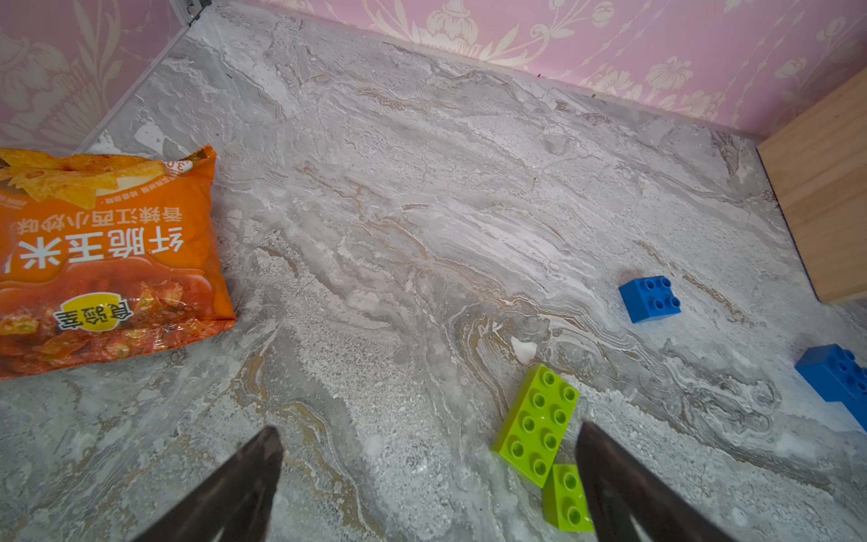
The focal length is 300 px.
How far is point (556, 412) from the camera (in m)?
0.201
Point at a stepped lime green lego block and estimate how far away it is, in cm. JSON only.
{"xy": [543, 407], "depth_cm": 20.1}
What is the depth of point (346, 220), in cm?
26.1
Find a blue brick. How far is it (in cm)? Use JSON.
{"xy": [651, 301], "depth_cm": 24.6}
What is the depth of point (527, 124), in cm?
34.5
